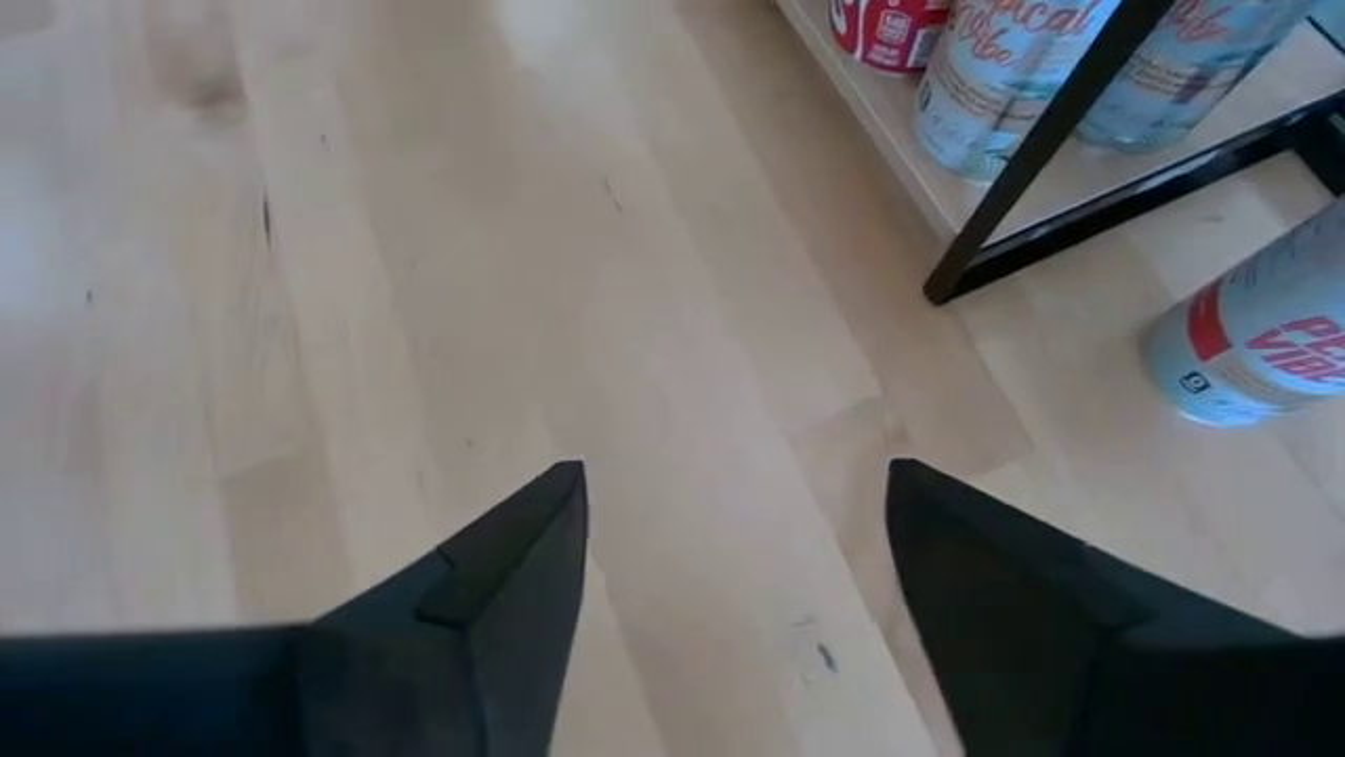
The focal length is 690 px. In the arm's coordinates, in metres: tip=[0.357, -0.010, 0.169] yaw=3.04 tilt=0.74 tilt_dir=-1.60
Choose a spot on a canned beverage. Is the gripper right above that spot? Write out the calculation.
Canned beverage: at (1215, 34)
Spot straight below the gripper: (729, 588)
Gap right in the image ≈ 0.167 m
Gap up in the image ≈ 0.168 m
Image right, in the arm's axes = (cos(yaw), sin(yaw)) = (cos(3.04), sin(3.04)) = (-0.995, 0.101)
Image up, in the arm's axes = (-sin(yaw), cos(yaw)) = (-0.101, -0.995)
Move = gap right · image right + gap up · image up = 0.167 · (-0.995, 0.101) + 0.168 · (-0.101, -0.995) = (-0.183, -0.150) m
Goal = tip + move = (0.357, -0.010) + (-0.183, -0.150) = (0.174, -0.160) m
Length of the move = √((-0.183)² + (-0.150)²) = 0.237 m
Lined up (within 0.02 m)? 0.237 ≥ 0.02, so no
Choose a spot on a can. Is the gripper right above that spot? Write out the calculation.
Can: at (1245, 348)
Spot straight below the gripper: (729, 588)
Gap right in the image ≈ 0.187 m
Gap up in the image ≈ 0.077 m
Image right, in the arm's axes = (cos(yaw), sin(yaw)) = (cos(3.04), sin(3.04)) = (-0.995, 0.101)
Image up, in the arm's axes = (-sin(yaw), cos(yaw)) = (-0.101, -0.995)
Move = gap right · image right + gap up · image up = 0.187 · (-0.995, 0.101) + 0.077 · (-0.101, -0.995) = (-0.194, -0.058) m
Goal = tip + move = (0.357, -0.010) + (-0.194, -0.058) = (0.163, -0.068) m
Length of the move = √((-0.194)² + (-0.058)²) = 0.202 m
Lined up (within 0.02 m)? 0.202 ≥ 0.02, so no
